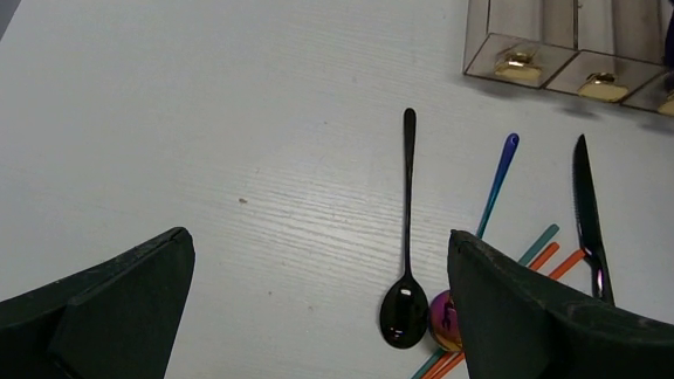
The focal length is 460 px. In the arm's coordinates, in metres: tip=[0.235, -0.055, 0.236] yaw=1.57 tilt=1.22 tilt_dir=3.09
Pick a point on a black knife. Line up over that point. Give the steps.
Black knife: pixel (590, 232)
Where the gripper would land: (294, 301)
Error right in the picture ≈ 0.257 m
Error up in the picture ≈ 0.062 m
Picture right, in the arm's axes = (cos(yaw), sin(yaw)) = (cos(1.57), sin(1.57)) = (0.001, 1.000)
Picture up, in the arm's axes = (-sin(yaw), cos(yaw)) = (-1.000, 0.001)
Move = error right · picture right + error up · picture up = 0.257 · (0.001, 1.000) + 0.062 · (-1.000, 0.001) = (-0.062, 0.257) m
Target = tip + move = (0.235, -0.055) + (-0.062, 0.257) = (0.173, 0.202) m
Length of the move = √((-0.062)² + 0.257²) = 0.264 m
Already lined up (within 0.02 m)? 0.264 ≥ 0.02, so no
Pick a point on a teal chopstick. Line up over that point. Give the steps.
Teal chopstick: pixel (550, 232)
Where the gripper would land: (294, 301)
Error right in the picture ≈ 0.221 m
Error up in the picture ≈ 0.061 m
Picture right, in the arm's axes = (cos(yaw), sin(yaw)) = (cos(1.57), sin(1.57)) = (0.001, 1.000)
Picture up, in the arm's axes = (-sin(yaw), cos(yaw)) = (-1.000, 0.001)
Move = error right · picture right + error up · picture up = 0.221 · (0.001, 1.000) + 0.061 · (-1.000, 0.001) = (-0.061, 0.221) m
Target = tip + move = (0.235, -0.055) + (-0.061, 0.221) = (0.174, 0.166) m
Length of the move = √((-0.061)² + 0.221²) = 0.229 m
Already lined up (within 0.02 m)? 0.229 ≥ 0.02, so no
